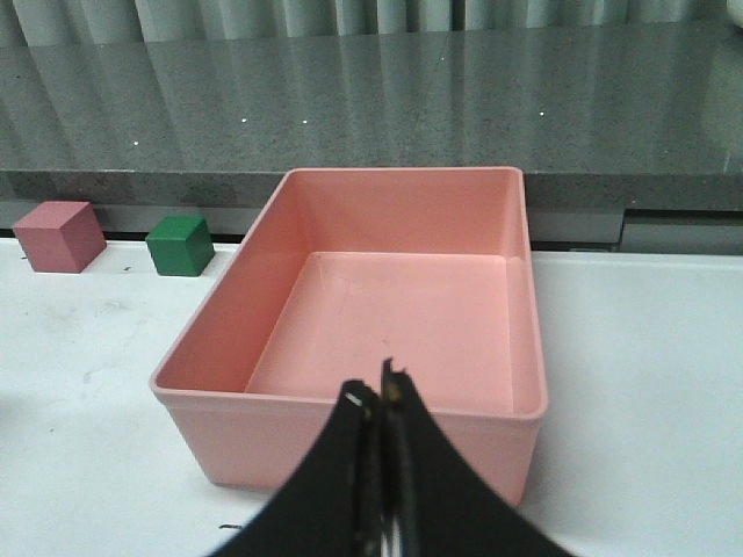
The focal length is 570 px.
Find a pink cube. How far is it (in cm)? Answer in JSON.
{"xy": [60, 237], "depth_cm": 63.3}
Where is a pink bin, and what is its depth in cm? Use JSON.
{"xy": [365, 266], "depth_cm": 61.8}
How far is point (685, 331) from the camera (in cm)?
50.3
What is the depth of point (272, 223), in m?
0.539
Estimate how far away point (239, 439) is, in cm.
36.7
